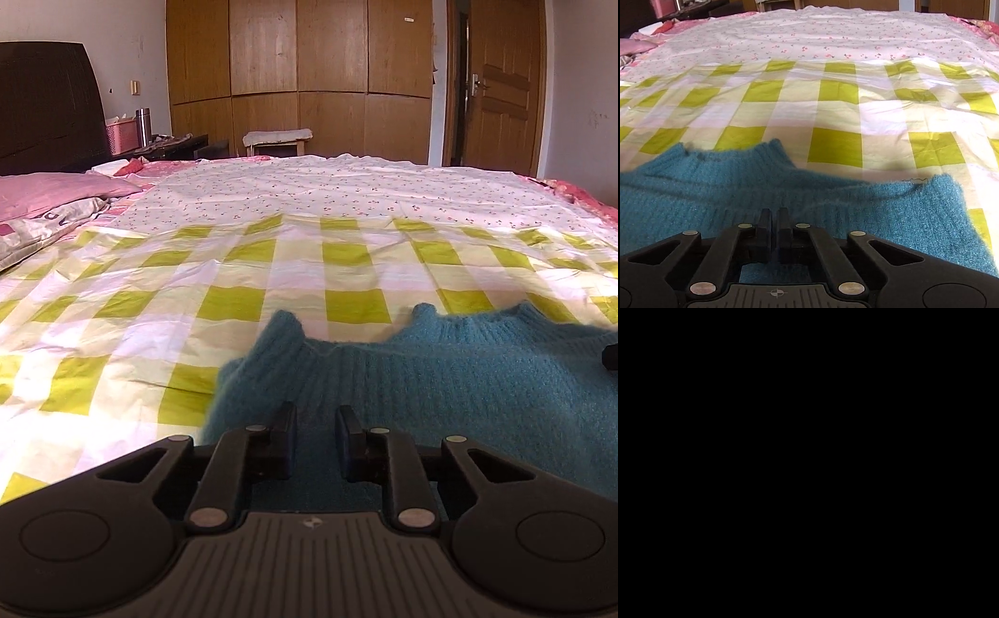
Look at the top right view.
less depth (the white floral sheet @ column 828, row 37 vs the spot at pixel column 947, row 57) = spot at pixel column 947, row 57
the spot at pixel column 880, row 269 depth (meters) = 0.07
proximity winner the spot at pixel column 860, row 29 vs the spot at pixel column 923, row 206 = spot at pixel column 923, row 206
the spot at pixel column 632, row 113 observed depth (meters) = 0.36
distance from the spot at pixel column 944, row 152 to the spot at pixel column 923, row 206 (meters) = 0.12
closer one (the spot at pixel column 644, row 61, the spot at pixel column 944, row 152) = spot at pixel column 944, row 152
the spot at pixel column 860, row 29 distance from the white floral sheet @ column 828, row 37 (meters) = 0.13
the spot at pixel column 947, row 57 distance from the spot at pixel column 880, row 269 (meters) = 0.54
